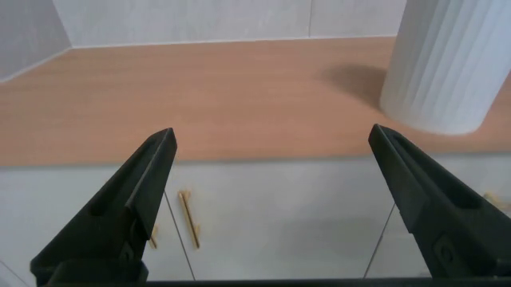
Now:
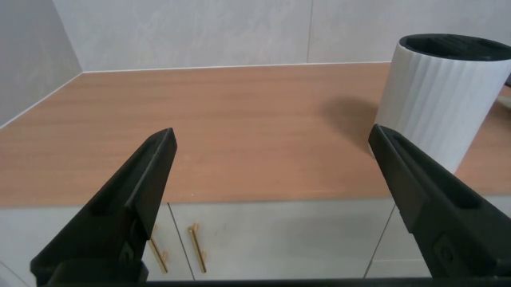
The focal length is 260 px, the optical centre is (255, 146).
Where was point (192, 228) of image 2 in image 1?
[182, 193]
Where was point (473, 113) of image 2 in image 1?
[507, 45]
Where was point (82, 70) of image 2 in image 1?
[71, 45]
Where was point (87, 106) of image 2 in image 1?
[73, 75]
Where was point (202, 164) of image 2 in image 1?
[194, 122]
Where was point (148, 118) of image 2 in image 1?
[137, 84]
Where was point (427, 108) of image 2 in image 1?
[450, 42]
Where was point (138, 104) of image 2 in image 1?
[128, 72]
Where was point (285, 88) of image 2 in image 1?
[286, 57]
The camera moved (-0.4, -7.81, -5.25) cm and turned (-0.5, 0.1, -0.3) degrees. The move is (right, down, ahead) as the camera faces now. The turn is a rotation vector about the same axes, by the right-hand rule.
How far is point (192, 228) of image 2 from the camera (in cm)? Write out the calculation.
In image 1: (182, 193)
Lens distortion: small
With the camera's turn undone = (182, 193) rotated by (0.5, -0.1, 0.3) degrees = (181, 190)
Shift in y = 190 - 228 = -38 px
Pixels from centre = 190 - 146 = 44 px
Depth = (focal length * move down - pixels from centre * move ahead) / shift = (260 * (-7.81) - 44 * (-5.25)) / (-38) = (-2030.6 - (-231)) / (-38) = -1799.6 / (-38) = 47.4 cm
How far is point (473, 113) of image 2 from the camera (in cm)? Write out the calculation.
In image 1: (507, 45)
Lens distortion: too large to triangulate
Estimated depth ~ 36.7 cm
